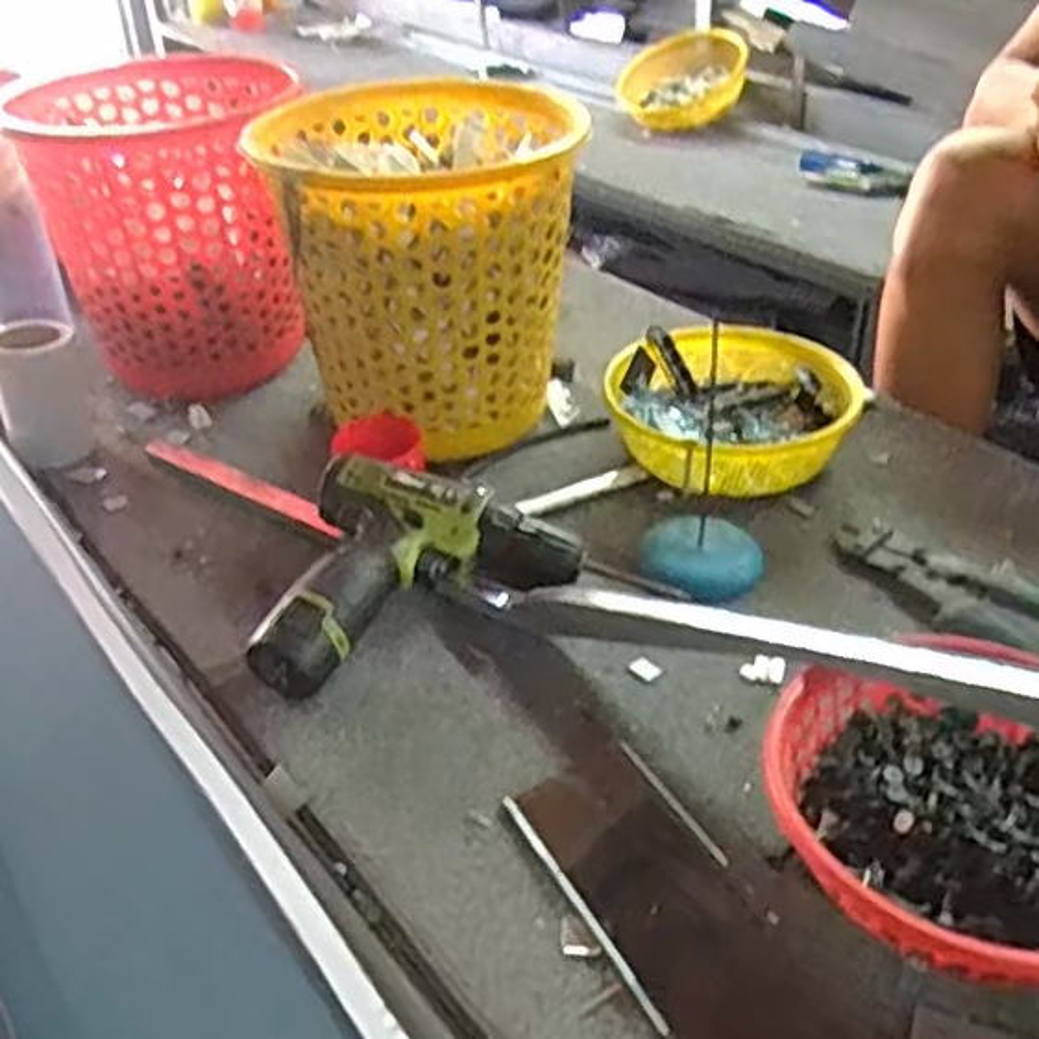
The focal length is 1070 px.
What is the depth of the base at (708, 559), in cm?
72.8
